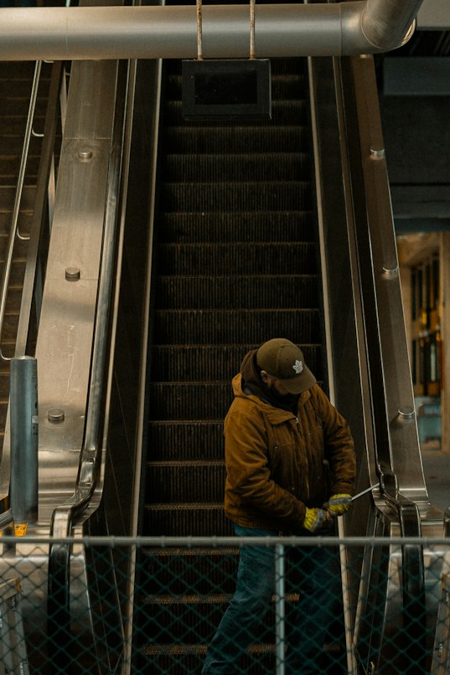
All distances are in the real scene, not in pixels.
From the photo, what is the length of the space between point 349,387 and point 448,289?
697 inches

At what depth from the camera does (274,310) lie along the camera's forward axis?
27.4ft

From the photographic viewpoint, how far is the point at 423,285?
116ft

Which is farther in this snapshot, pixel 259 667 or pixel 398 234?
pixel 398 234

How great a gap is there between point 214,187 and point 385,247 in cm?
240

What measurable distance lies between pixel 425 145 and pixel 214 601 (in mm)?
10265

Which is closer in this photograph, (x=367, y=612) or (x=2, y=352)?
(x=367, y=612)

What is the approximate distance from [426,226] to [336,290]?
646 inches

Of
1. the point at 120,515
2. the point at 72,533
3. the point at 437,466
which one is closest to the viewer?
the point at 72,533

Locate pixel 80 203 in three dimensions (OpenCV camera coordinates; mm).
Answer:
(-777, -713, 7283)

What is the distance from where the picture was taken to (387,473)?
20.9ft

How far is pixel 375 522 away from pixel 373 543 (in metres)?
2.53

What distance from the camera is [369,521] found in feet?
21.4

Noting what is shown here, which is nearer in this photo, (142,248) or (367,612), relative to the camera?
(367,612)

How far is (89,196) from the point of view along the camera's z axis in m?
7.32

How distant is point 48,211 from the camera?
9221 millimetres

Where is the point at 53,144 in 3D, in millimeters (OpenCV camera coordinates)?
(-1108, -1240, 8797)

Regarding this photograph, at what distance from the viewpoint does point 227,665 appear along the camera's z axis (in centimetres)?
605

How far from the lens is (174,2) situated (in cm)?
1096

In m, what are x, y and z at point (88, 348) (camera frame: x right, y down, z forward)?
(-0.66, 0.06, 6.51)

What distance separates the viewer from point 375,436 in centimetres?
664

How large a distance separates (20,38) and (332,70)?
126 inches

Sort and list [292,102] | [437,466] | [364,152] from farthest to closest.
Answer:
[437,466] > [292,102] > [364,152]
